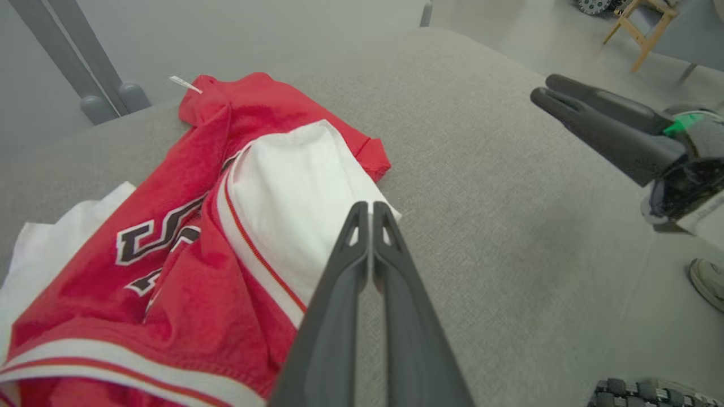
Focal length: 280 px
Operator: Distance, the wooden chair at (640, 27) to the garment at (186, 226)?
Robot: Estimated: 197.7 cm.
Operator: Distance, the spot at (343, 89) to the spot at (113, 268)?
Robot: Estimated: 29.6 cm.
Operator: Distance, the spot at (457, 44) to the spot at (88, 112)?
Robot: Estimated: 69.6 cm.
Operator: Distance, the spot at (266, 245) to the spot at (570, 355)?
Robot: Estimated: 24.9 cm.
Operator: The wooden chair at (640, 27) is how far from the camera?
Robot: Approximately 123.8 cm.
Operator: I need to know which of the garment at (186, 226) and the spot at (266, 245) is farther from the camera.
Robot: That's the garment at (186, 226).
